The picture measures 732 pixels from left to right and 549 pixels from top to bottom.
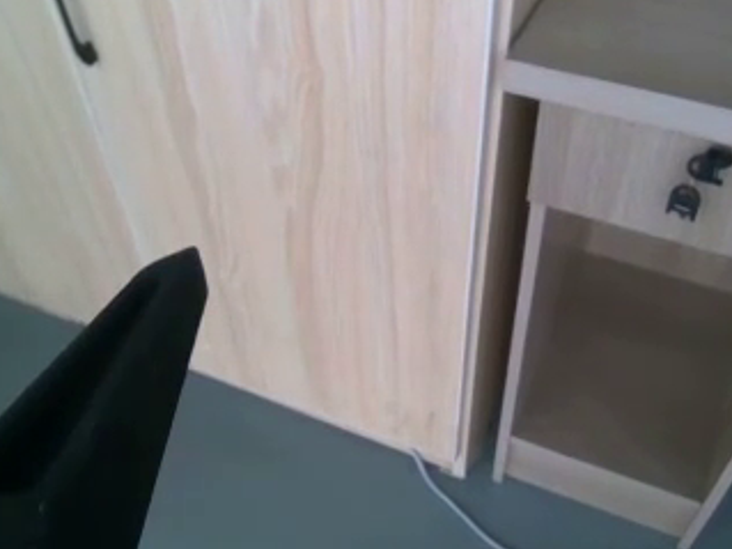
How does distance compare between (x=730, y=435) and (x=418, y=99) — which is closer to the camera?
(x=418, y=99)

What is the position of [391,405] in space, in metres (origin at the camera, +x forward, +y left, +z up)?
(0.932, -0.034, -0.162)

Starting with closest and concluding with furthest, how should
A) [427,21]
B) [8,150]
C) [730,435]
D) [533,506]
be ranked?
1. [427,21]
2. [730,435]
3. [8,150]
4. [533,506]

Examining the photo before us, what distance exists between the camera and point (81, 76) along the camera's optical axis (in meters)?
0.767

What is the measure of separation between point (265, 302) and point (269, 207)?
0.153 metres

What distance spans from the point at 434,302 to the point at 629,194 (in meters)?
0.240

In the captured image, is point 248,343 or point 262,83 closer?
point 262,83

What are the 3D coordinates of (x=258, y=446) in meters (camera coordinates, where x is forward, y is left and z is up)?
(1.071, 0.148, -0.242)

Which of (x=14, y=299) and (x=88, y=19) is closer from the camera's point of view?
(x=88, y=19)

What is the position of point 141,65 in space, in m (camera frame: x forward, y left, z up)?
(0.721, 0.204, 0.191)

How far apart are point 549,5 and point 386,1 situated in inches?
5.46

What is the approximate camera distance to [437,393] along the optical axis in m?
0.877

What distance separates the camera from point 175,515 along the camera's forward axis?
1014 millimetres

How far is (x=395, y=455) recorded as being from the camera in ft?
3.457

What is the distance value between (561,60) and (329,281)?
14.11 inches

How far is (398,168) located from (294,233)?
6.37 inches

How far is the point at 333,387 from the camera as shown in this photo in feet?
3.158

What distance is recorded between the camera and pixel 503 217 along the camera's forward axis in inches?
27.94

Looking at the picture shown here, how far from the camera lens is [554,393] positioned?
0.990 meters

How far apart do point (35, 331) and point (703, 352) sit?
0.975 metres

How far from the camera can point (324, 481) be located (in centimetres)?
103.4

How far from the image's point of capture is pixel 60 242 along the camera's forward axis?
3.297ft

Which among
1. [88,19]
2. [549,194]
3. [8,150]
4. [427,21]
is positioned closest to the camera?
[427,21]
